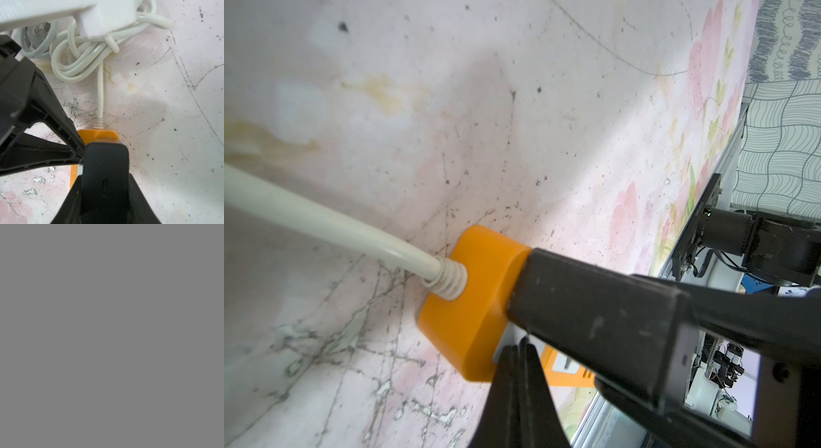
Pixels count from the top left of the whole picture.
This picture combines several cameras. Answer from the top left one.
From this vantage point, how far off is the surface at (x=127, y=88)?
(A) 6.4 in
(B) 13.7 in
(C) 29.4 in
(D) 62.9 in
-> A
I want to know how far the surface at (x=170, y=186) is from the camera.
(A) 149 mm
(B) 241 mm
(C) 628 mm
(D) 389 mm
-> A
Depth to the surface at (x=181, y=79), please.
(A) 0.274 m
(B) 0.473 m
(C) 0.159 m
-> C
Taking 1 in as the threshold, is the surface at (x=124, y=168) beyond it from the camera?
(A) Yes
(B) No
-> A
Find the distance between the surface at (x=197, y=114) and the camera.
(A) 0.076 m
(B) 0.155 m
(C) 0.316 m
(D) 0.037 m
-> B
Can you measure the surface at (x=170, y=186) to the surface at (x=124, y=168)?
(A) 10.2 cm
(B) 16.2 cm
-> A
